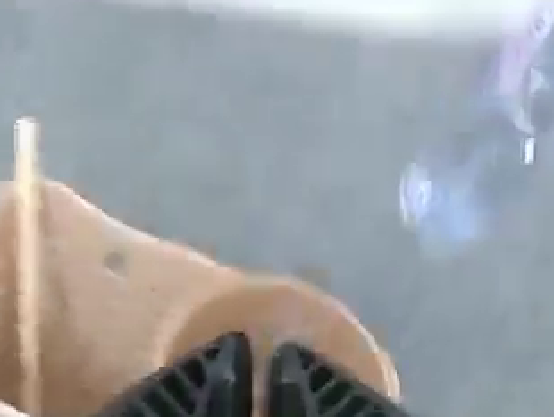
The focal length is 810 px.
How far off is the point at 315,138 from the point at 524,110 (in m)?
0.134

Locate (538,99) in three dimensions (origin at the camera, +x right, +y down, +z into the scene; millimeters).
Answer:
(150, -63, 463)

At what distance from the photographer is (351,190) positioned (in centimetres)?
51.7

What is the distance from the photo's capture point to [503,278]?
517 millimetres

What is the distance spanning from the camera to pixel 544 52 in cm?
44.5

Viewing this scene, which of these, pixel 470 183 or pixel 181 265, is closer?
pixel 181 265

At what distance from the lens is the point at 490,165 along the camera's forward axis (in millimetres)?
508

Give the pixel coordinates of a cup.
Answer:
[268, 326]

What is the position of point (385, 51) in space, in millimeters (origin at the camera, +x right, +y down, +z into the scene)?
(81, -117, 602)

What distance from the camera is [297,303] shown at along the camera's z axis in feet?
0.931

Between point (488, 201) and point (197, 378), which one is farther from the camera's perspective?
point (488, 201)

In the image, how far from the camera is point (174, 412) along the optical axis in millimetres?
112

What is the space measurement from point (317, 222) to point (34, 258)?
22.9 cm

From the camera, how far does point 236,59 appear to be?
0.547 m

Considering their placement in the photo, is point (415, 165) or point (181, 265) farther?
point (415, 165)

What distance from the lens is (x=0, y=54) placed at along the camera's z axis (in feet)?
1.597

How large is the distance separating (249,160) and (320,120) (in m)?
0.066

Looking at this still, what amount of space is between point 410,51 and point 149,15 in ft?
0.652
